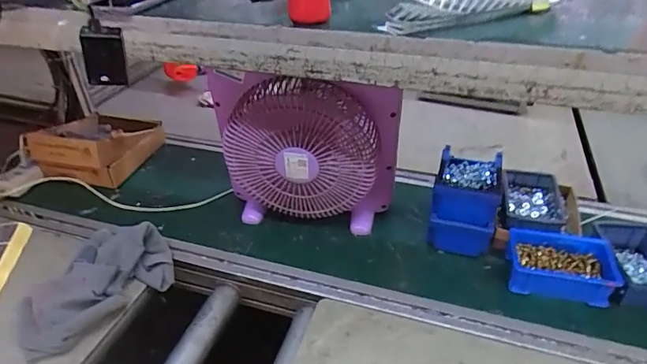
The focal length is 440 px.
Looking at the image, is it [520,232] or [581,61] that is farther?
[520,232]

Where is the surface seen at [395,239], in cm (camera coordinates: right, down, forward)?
(12.9, 10.4, 78.5)

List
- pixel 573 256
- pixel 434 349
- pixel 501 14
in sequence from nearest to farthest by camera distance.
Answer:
pixel 501 14 < pixel 434 349 < pixel 573 256

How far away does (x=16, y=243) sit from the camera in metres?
0.771

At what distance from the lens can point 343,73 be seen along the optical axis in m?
0.530

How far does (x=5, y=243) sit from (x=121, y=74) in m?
0.577

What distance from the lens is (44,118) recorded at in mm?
1129

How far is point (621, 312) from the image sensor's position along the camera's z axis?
0.683 metres

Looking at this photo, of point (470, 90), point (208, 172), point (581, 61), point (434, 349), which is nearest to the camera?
point (581, 61)

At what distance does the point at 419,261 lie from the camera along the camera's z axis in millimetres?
752

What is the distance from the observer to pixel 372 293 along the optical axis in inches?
27.14

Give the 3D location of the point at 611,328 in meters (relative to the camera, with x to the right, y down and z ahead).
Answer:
(0.433, 0.220, 0.659)

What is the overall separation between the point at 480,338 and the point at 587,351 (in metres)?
0.146

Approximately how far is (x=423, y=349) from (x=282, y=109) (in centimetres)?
39.6

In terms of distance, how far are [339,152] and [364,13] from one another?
218 millimetres

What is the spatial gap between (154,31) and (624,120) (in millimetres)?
1290

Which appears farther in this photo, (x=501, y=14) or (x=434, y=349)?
(x=434, y=349)

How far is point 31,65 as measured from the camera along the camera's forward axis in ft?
3.407

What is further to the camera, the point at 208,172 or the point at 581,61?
the point at 208,172

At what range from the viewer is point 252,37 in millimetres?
538

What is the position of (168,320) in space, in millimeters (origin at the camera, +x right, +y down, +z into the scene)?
(-528, 471, 1493)

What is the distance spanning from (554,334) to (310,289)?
0.364 meters

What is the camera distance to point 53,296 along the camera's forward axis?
2.033 feet
